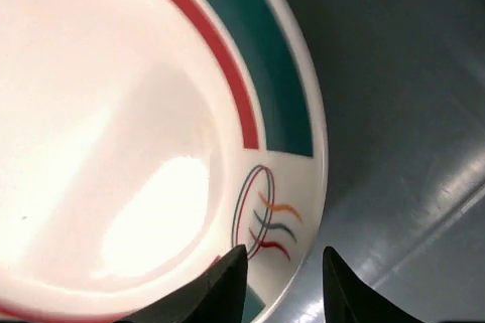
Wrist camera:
Question: The plate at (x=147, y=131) sideways from the fingers: how far?
Answer: 5.2 centimetres left

Question: How far must the end effector move forward until its tips are level with the plate?
Answer: 3.6 centimetres

